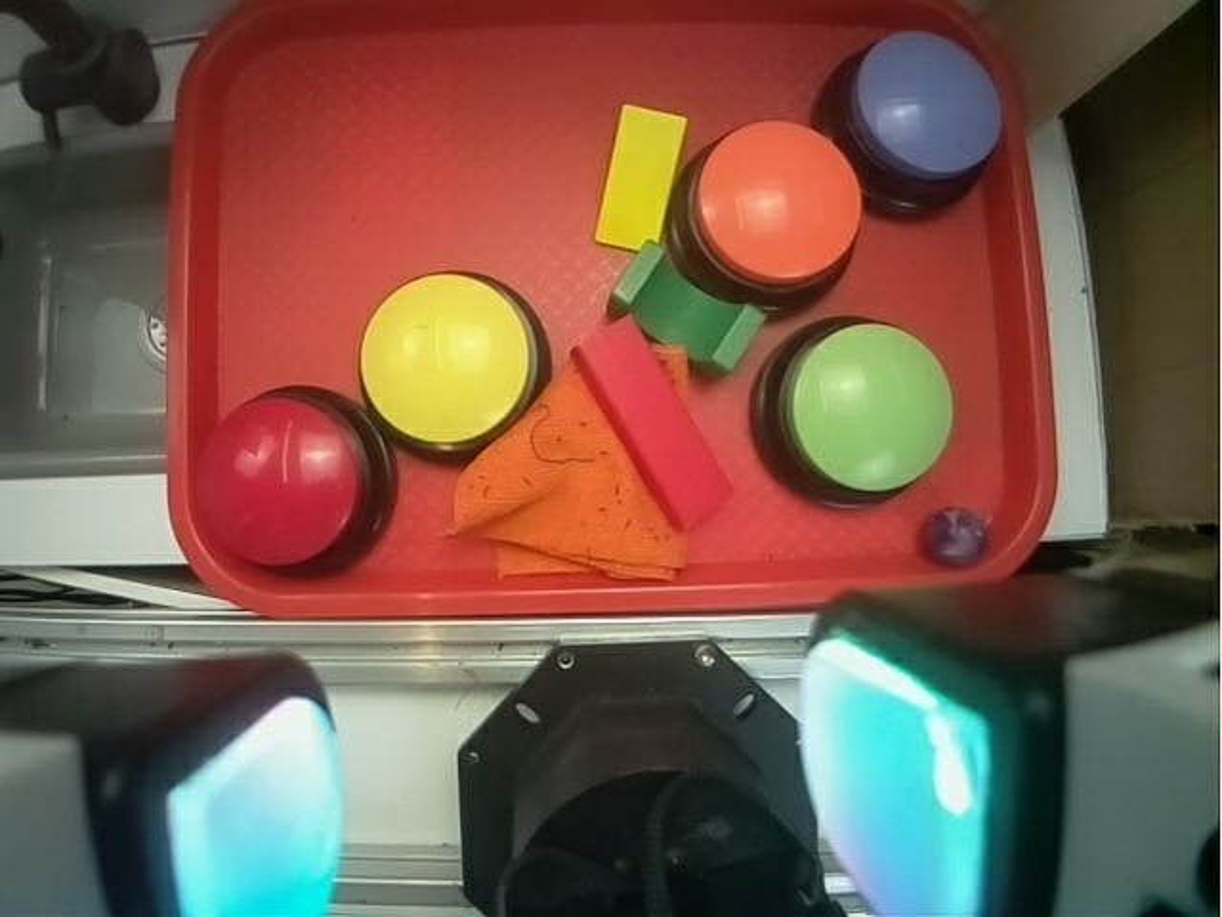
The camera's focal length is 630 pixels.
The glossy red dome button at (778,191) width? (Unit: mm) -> The glossy red dome button at (778,191): about 72 millimeters.
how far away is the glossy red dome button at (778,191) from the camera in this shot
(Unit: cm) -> Roughly 26.1 centimeters.
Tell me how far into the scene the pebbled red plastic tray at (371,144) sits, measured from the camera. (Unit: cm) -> Maybe 29.4 centimeters.
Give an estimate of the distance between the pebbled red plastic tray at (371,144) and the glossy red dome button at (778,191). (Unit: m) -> ~0.190 meters
